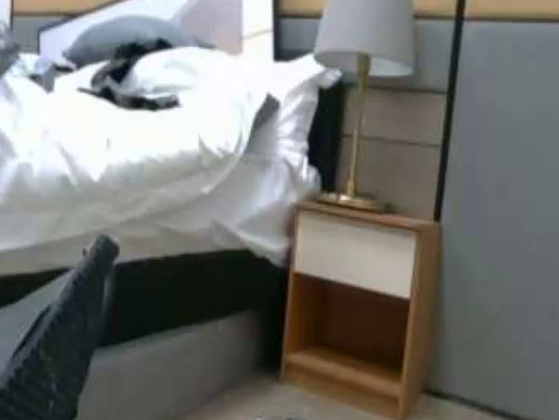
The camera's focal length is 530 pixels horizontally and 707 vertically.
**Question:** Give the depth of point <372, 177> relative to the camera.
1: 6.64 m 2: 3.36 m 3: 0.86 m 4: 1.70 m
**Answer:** 4: 1.70 m

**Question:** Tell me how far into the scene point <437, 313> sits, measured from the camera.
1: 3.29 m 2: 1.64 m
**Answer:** 2: 1.64 m

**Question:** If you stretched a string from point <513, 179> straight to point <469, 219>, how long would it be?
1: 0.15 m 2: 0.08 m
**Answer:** 1: 0.15 m

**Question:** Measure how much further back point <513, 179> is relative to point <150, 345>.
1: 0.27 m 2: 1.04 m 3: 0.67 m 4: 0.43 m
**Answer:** 4: 0.43 m

